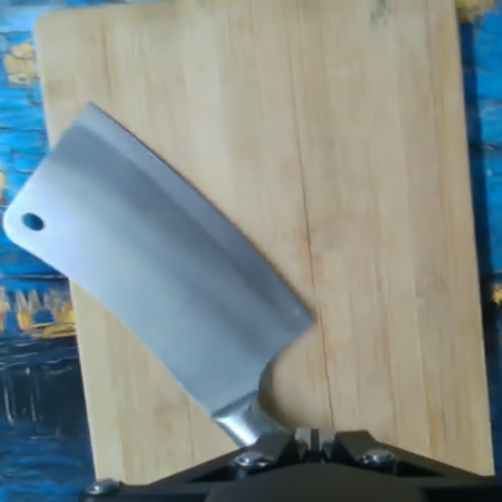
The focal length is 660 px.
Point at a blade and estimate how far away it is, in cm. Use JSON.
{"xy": [107, 215], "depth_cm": 37.3}
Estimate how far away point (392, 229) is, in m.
0.384
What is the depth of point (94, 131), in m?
0.369
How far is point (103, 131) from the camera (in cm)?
36.9
